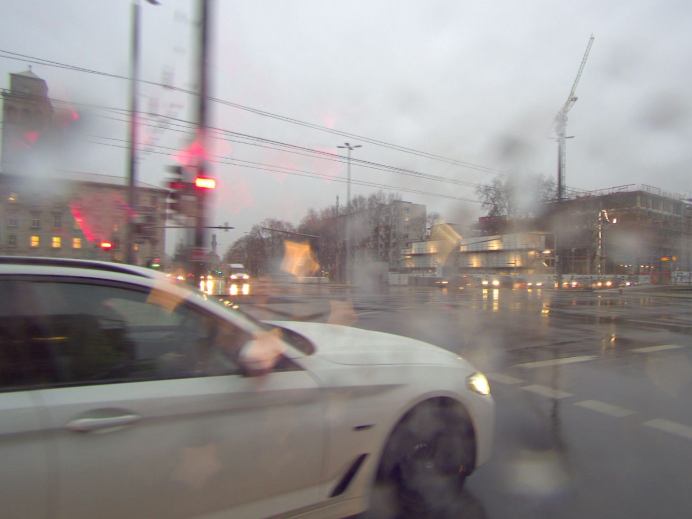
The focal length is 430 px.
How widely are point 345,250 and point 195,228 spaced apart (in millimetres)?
34221

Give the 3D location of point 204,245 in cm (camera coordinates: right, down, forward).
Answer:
(-323, -31, 1015)

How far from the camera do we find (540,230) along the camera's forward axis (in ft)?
230

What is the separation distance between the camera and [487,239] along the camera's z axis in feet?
246

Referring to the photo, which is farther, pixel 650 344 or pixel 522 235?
pixel 522 235

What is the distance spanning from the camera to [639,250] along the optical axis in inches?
1816

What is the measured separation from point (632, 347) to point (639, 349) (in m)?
0.13

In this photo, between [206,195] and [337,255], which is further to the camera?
[337,255]

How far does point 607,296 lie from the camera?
3203 cm

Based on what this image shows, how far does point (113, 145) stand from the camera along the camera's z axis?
18.5m

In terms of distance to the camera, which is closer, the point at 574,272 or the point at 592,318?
the point at 592,318

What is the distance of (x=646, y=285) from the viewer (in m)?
40.7

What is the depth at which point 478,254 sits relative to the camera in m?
77.0

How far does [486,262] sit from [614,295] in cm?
4322

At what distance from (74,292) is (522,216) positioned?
83.0 meters

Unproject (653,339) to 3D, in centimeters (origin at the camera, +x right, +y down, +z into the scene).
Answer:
(632, 157, 848)

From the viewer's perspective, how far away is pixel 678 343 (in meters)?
8.07

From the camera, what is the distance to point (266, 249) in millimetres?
17564

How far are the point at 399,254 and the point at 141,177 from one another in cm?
4087

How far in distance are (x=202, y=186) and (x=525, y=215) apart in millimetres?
76963

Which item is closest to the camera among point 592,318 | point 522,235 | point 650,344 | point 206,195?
point 650,344

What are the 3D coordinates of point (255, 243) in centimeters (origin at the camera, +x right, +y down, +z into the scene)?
(-353, -61, 1725)

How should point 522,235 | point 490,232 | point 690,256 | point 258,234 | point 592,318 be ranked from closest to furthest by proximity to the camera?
point 258,234, point 592,318, point 690,256, point 522,235, point 490,232
